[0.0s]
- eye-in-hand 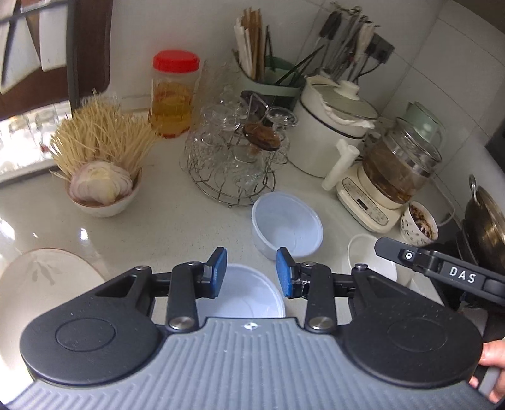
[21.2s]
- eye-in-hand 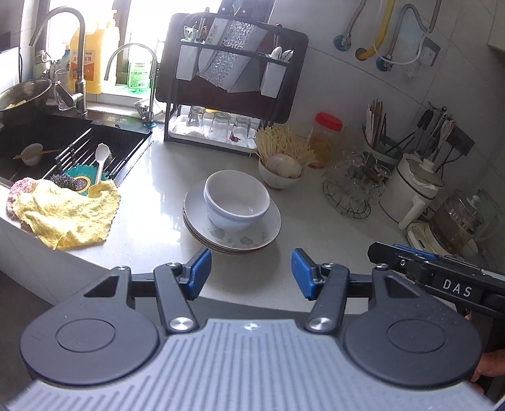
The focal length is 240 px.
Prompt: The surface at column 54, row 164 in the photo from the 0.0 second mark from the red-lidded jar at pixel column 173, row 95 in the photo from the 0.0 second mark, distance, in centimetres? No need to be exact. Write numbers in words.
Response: twenty-seven centimetres

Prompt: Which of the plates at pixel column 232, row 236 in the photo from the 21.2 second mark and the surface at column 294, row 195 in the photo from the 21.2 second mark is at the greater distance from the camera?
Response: the surface at column 294, row 195 in the photo from the 21.2 second mark

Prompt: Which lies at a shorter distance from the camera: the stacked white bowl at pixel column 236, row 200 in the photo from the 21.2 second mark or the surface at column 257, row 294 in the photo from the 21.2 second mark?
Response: the surface at column 257, row 294 in the photo from the 21.2 second mark

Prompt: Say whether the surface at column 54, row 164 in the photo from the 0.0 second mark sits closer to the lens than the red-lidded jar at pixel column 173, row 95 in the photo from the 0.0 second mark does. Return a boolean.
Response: true

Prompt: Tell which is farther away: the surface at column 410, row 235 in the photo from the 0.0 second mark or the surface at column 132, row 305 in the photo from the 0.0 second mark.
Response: the surface at column 410, row 235 in the photo from the 0.0 second mark

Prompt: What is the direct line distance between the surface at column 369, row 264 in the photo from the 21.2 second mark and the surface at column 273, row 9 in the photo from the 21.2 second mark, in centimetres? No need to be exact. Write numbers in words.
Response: seventy-five centimetres

